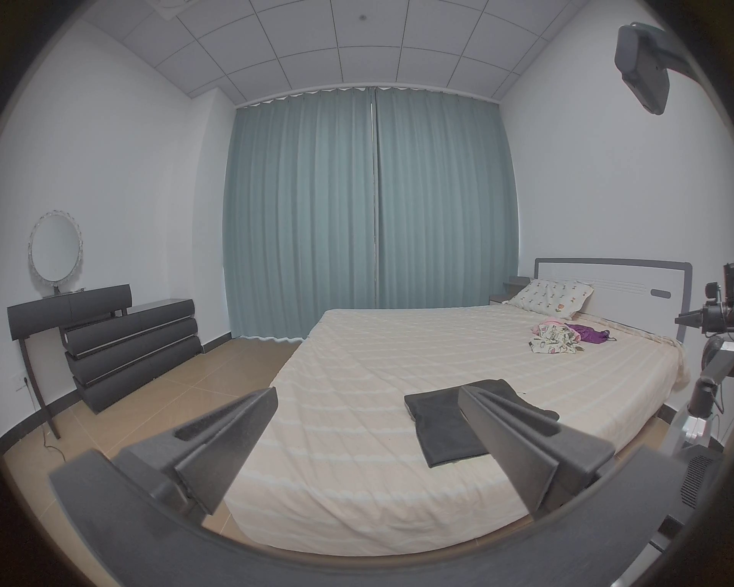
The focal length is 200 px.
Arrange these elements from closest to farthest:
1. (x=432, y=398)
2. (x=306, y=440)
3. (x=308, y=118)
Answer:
(x=306, y=440), (x=432, y=398), (x=308, y=118)

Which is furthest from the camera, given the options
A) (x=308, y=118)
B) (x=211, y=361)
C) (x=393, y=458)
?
(x=308, y=118)

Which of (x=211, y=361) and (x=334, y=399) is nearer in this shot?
(x=334, y=399)

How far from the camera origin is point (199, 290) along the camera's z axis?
5.161ft

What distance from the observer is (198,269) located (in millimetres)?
1557

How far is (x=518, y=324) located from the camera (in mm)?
1061

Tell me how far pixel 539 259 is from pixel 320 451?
7.438 feet

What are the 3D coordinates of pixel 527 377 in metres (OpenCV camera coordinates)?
(0.537, 0.279, 0.517)

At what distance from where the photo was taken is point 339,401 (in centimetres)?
49.1

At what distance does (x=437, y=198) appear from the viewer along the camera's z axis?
1.839 metres

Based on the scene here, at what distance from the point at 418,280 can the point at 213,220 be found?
7.342 ft

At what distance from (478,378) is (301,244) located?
1.866 meters

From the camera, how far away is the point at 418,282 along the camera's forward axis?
77.02 inches

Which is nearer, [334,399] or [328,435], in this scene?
[328,435]

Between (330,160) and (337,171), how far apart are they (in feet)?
0.476

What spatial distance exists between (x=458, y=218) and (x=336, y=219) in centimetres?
125.1

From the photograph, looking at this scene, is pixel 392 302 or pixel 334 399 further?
pixel 392 302

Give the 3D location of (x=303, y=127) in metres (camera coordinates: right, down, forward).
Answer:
(-0.697, -1.834, 1.732)

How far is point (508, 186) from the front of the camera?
178.3 cm

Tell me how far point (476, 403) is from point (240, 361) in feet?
6.354

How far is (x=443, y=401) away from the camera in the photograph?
44.9 cm

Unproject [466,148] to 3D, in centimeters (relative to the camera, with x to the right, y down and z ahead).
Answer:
(110.0, -160.8, 174.0)

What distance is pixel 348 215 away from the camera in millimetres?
1875
